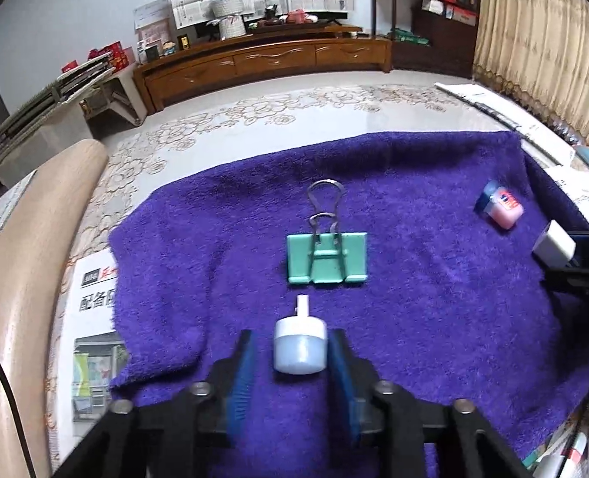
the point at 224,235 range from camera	16.4 cm.
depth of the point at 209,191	16.6 cm.
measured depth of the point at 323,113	29.3 cm.
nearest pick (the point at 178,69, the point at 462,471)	The point at 462,471.
